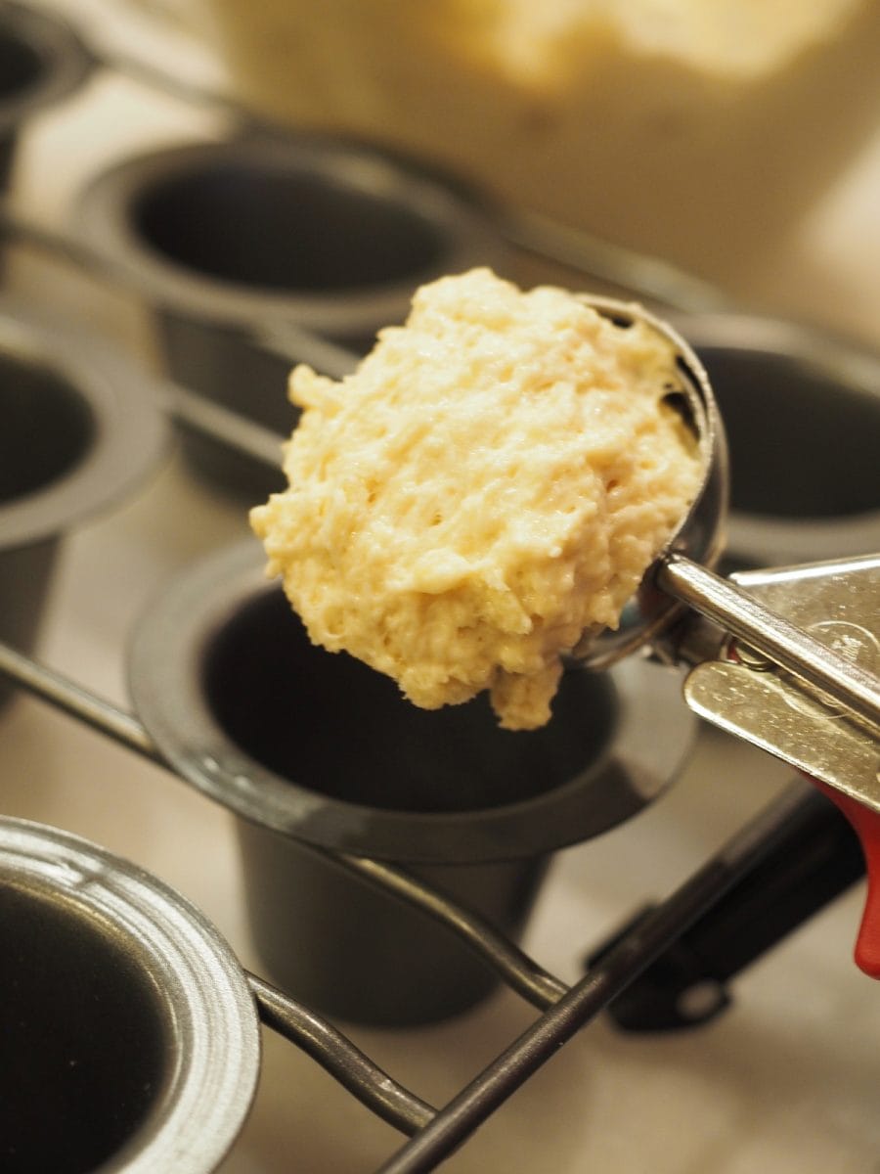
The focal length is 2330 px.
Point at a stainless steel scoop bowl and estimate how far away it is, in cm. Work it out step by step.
Pixel: (698, 515)
Opposite edges: (645, 645), (687, 345)
Size in pixels = √((687 - 645)² + (645 - 345)²) = 303 px
True size ≈ 4.0 cm
Distance from the camera = focal length × true size / size in pixels = 2330 × 4.0 / 303 = 30.8 cm
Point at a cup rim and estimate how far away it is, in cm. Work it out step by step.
Pixel: (362, 826)
Opposite edges: (131, 685), (647, 802)
Size in pixels = √((647 - 131)² + (802 - 685)²) = 529 px
True size ≈ 7.3 cm
Distance from the camera = focal length × true size / size in pixels = 2330 × 7.3 / 529 = 32.2 cm
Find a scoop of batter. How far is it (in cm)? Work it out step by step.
Pixel: (480, 491)
Opposite edges: (335, 650), (632, 325)
Size in pixels = √((632 - 335)² + (650 - 325)²) = 440 px
True size ≈ 5.6 cm
Distance from the camera = focal length × true size / size in pixels = 2330 × 5.6 / 440 = 29.7 cm
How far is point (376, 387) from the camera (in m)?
0.309
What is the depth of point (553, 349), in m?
0.307
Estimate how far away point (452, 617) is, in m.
0.292
